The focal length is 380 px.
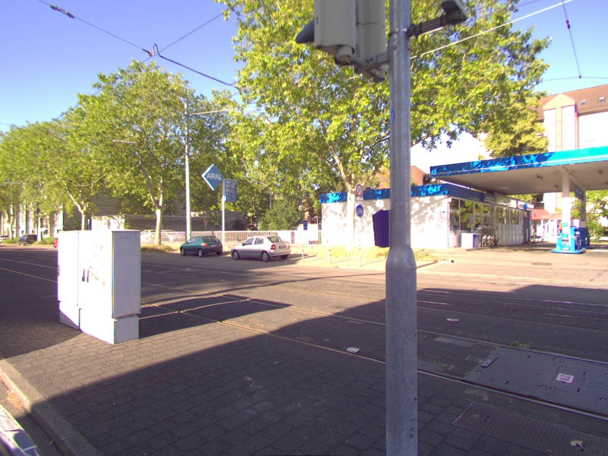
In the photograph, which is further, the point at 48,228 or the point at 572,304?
the point at 48,228

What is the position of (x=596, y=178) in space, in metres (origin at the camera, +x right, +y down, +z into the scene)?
(18.71, -3.11, 24.49)

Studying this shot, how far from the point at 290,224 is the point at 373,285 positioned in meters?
23.3

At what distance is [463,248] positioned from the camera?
23.4m

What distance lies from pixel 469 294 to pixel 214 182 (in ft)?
83.2

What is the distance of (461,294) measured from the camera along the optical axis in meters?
8.23

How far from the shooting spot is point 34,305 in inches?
289

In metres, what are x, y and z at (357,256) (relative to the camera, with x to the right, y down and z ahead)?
(2.90, 1.53, 20.86)

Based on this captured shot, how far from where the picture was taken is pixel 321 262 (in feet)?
65.7

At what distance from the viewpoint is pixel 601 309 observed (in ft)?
21.7

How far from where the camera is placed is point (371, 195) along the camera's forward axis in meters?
26.1

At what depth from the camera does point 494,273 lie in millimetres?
14011

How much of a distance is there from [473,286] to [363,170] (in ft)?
41.4

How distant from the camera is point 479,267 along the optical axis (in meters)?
15.8

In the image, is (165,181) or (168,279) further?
(165,181)

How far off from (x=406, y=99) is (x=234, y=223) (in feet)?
178

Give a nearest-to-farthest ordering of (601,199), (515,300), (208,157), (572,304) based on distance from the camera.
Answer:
(572,304) < (515,300) < (208,157) < (601,199)

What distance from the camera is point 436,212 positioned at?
23285 mm

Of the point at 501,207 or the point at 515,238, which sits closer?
the point at 501,207

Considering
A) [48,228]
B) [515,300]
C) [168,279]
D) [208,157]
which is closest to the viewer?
[515,300]

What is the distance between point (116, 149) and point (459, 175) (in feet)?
81.9

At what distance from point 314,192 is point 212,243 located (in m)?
34.7

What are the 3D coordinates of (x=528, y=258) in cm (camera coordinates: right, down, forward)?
(1053, 139, 1795)
